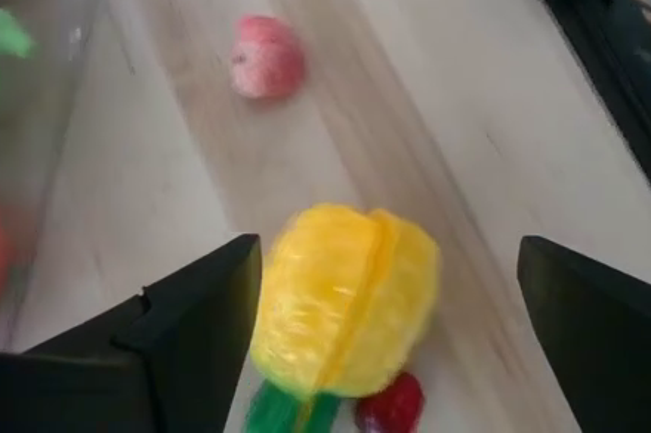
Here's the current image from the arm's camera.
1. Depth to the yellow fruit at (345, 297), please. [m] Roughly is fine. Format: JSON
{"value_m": 0.12}
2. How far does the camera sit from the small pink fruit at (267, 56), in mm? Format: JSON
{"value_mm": 156}
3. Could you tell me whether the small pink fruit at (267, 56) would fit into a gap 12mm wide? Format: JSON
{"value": false}
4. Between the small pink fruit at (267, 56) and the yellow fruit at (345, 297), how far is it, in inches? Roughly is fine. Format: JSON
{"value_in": 3}
